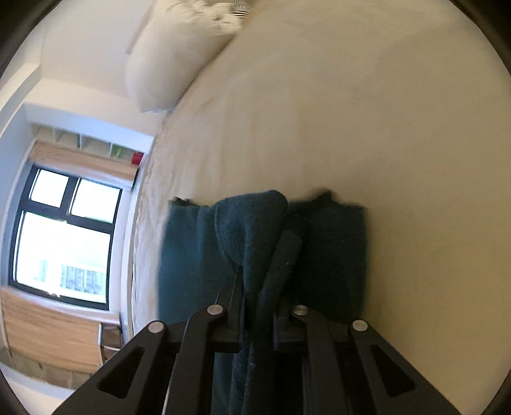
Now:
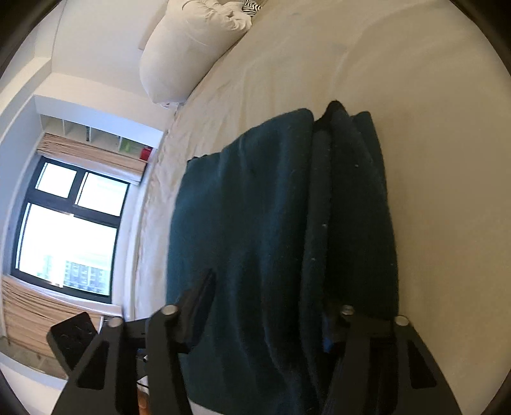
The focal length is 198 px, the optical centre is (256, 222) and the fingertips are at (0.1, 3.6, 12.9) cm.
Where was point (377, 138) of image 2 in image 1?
[365, 234]
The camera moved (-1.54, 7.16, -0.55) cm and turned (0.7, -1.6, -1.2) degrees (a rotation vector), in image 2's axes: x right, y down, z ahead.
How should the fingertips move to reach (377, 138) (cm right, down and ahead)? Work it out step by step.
In image 1: (365, 234)
Lens distortion: too large to triangulate
Depth ≈ 11.2 cm
Right of the camera ≈ 8.5 cm
Down from the camera ≈ -6.0 cm
From the fingertips = (right, down, depth) - fingertips = (8.5, -6.0, 11.2) - (0.1, 3.6, 12.9) = (8.4, -9.6, -1.7) cm
Is that point where the fingertips would close? no
